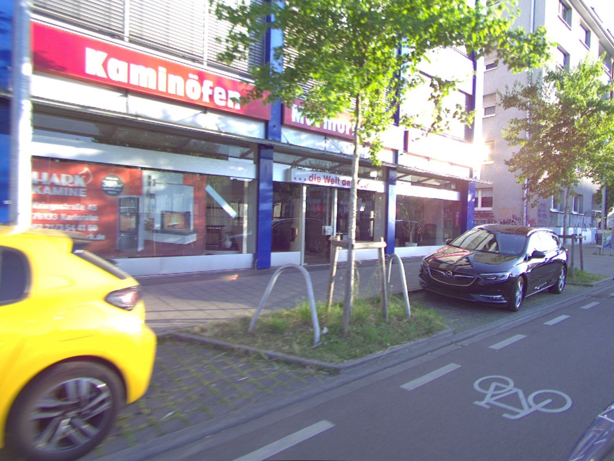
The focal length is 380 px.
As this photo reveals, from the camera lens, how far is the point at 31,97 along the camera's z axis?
12.4ft

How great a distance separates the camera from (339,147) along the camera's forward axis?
35.4 feet

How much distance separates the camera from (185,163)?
828cm

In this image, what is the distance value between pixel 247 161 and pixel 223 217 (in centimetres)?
243

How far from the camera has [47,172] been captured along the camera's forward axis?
676 centimetres

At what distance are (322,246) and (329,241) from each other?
8.70 feet

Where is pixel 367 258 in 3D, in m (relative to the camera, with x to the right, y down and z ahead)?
(1.94, 0.88, 12.35)

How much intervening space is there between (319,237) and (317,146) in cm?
640

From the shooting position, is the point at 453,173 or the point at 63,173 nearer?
the point at 63,173

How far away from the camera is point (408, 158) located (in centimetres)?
1290

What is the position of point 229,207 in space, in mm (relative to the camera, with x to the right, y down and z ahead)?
(-1868, -539, 9114)

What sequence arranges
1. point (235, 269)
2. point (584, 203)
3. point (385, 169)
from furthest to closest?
1. point (584, 203)
2. point (385, 169)
3. point (235, 269)

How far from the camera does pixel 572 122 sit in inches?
430

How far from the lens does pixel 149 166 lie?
7881 millimetres

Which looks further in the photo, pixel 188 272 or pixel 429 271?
pixel 188 272

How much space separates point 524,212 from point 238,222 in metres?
17.9

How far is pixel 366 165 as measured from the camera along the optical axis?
515 inches

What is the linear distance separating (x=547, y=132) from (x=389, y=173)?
4.65 metres

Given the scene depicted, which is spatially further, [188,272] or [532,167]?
[532,167]

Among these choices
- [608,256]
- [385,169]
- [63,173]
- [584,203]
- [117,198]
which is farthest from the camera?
[584,203]

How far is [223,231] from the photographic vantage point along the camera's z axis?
11.2 meters

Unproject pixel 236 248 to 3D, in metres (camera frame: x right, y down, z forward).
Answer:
(-2.05, 0.50, 10.94)

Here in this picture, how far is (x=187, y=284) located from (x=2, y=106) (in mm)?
4132
